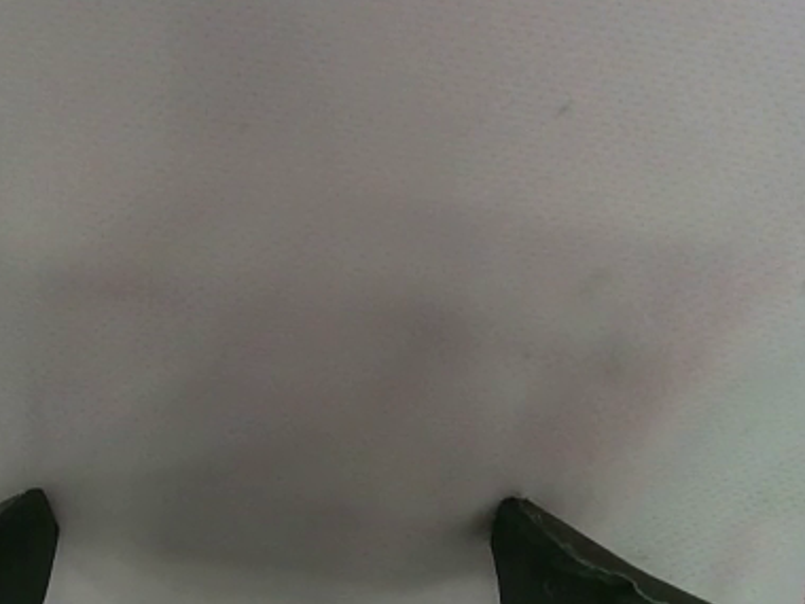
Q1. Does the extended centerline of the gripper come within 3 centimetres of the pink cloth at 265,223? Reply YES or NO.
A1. NO.

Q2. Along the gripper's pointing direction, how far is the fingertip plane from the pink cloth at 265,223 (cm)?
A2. 2 centimetres.

